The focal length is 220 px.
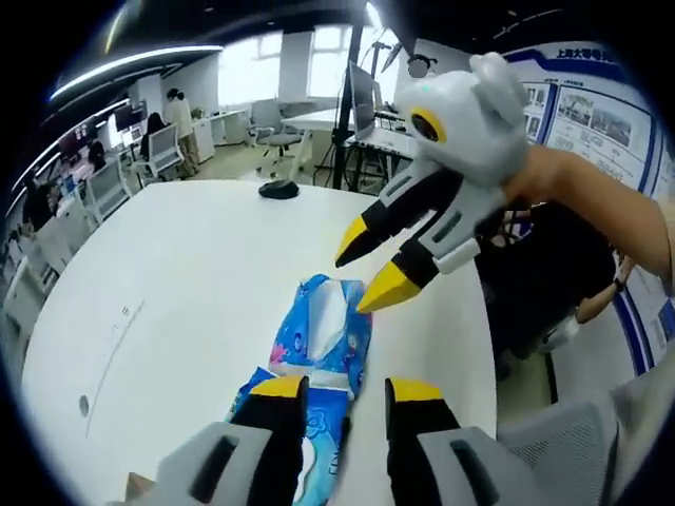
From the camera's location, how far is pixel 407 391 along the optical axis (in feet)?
0.297

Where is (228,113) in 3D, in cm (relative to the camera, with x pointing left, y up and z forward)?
(211.0, 285.5, 270.7)

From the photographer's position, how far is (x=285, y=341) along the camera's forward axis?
21.2 cm

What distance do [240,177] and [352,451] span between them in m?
2.796

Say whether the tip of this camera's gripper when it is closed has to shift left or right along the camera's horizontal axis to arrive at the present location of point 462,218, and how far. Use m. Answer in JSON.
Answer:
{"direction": "right", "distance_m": 0.074}

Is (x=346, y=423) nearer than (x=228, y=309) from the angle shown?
Yes

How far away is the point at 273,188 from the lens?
486 mm

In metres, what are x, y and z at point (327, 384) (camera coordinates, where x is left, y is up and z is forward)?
(0.020, -0.105, 0.195)

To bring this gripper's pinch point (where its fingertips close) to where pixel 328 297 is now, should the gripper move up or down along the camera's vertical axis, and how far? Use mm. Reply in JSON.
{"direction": "up", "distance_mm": 26}

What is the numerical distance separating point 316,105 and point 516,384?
175.49 inches

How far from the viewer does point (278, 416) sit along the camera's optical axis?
0.067 metres

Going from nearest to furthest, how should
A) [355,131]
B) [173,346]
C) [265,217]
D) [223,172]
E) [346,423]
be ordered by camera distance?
[346,423] → [173,346] → [265,217] → [355,131] → [223,172]

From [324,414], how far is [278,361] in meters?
0.069

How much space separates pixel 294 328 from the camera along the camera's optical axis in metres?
0.214

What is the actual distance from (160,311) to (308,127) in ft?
5.936

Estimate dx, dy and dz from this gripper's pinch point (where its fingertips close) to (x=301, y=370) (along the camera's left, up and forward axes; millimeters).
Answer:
(42, -40, 71)

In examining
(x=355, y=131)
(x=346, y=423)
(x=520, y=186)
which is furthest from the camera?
(x=355, y=131)

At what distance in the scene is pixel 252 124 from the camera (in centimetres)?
297.8

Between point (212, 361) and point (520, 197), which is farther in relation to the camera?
point (212, 361)

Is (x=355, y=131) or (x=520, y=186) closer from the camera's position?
(x=520, y=186)

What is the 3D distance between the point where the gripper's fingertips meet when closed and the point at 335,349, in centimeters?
8.1

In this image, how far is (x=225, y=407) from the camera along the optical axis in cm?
19.0

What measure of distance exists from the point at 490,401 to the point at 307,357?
24.5 centimetres

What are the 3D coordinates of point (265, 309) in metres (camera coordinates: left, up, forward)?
(0.114, -0.047, 0.288)

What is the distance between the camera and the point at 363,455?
0.174 metres

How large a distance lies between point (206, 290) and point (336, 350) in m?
0.236

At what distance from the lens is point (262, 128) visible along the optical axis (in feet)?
6.545
